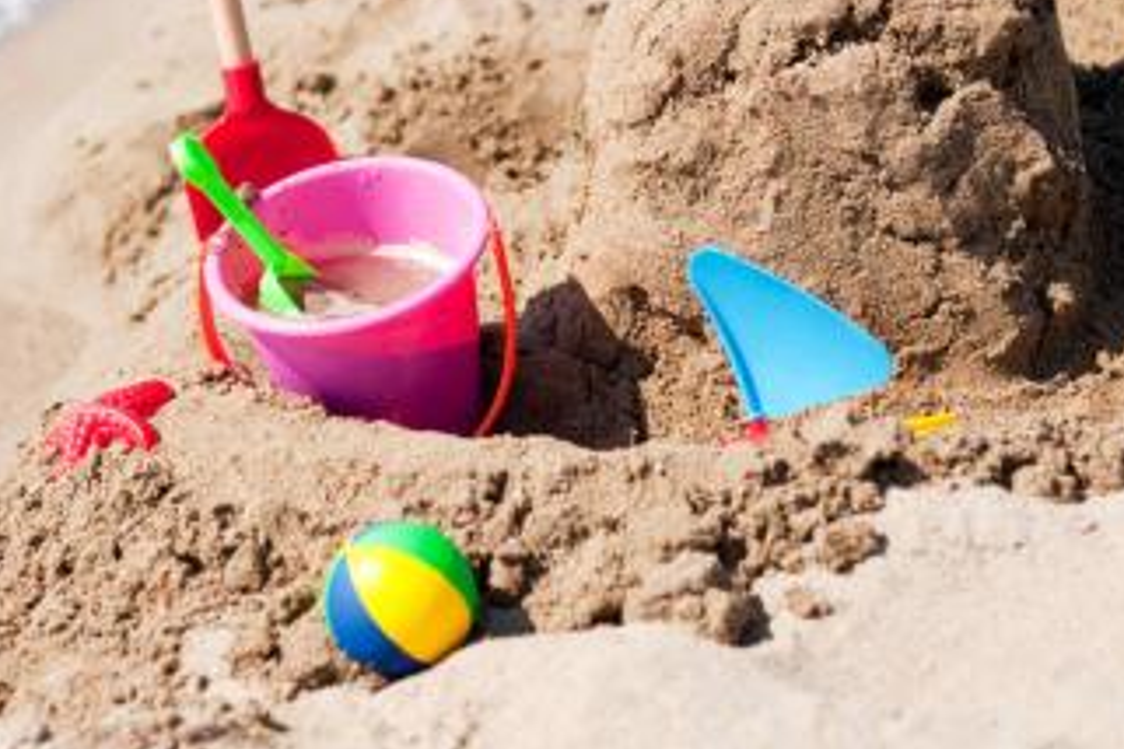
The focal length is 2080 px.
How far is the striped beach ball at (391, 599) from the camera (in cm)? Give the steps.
Edge pixels: (400, 518), (400, 678)
Physical size ≈ 19.8 cm
Apparent size = 678 − 518 = 160 px
Distance from the camera = focal length × physical size ÷ apparent size = 2080 × 19.8 ÷ 160 = 257.4 cm
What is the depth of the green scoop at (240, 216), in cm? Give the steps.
Edge pixels: (170, 153), (305, 307)
Physical size ≈ 31.7 cm
Apparent size = √((305 − 170)² + (307 − 153)²) = 205 px
Distance from the camera = focal length × physical size ÷ apparent size = 2080 × 31.7 ÷ 205 = 321.6 cm
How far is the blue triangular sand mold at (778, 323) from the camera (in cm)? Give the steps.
Edge pixels: (708, 247), (781, 420)
Physical size ≈ 27.3 cm
Apparent size = √((781 − 708)² + (420 − 247)²) = 188 px
Distance from the camera = focal length × physical size ÷ apparent size = 2080 × 27.3 ÷ 188 = 302.0 cm
